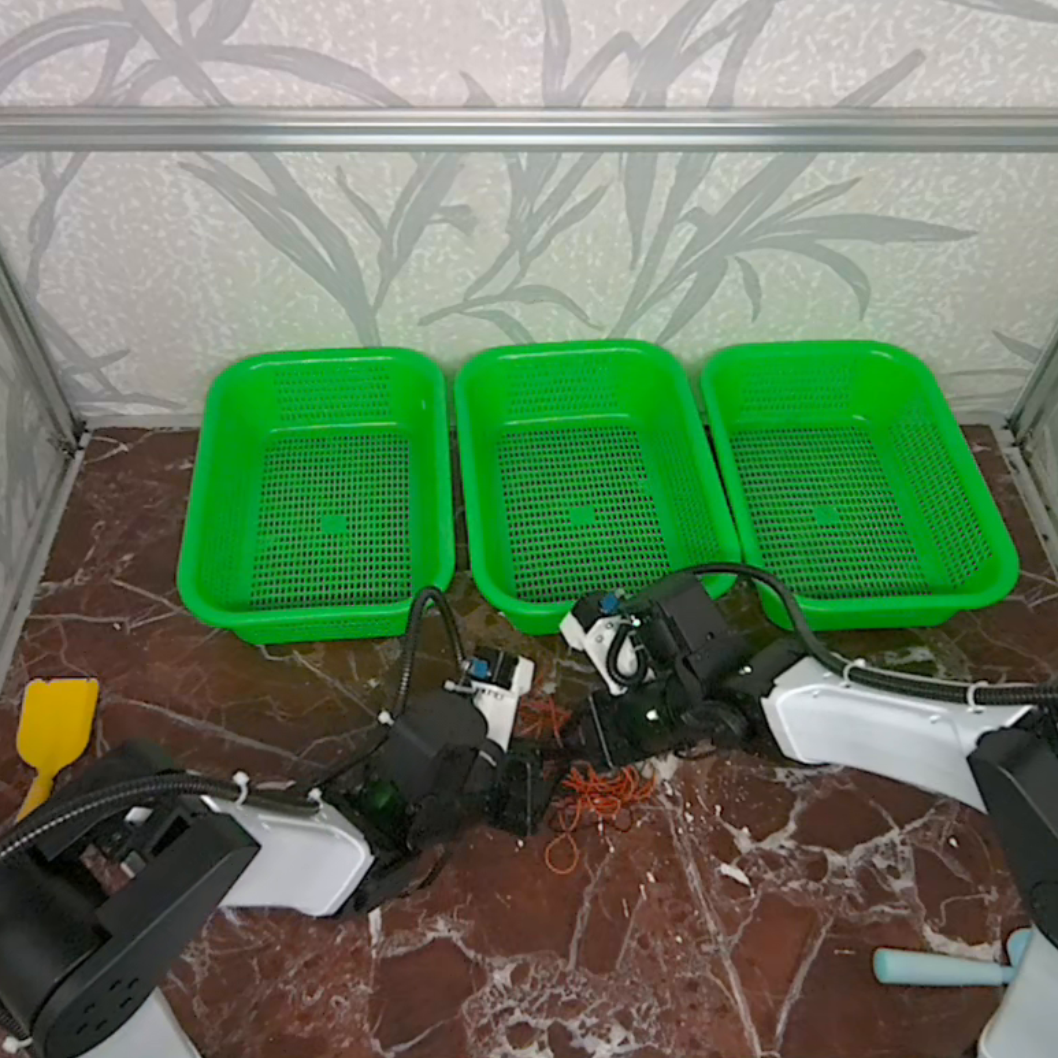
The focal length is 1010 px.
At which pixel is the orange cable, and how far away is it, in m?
(643, 819), 0.920 m
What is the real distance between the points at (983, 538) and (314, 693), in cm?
69.5
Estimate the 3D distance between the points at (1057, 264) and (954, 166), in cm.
19.8
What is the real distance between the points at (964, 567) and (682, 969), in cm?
51.2
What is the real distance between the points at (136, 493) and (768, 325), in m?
0.764
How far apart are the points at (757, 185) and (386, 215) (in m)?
0.389
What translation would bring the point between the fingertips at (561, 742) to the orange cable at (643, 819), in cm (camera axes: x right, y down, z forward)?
7.5, 7.1, 0.3
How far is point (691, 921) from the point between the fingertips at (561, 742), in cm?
18.6
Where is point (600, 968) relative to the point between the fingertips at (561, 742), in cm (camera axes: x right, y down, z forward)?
2.7, 16.9, -8.2
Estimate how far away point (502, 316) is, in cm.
116.8
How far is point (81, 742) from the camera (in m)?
0.957
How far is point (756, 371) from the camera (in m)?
1.193
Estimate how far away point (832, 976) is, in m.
0.833
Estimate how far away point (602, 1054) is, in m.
0.796
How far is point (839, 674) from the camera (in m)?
0.645
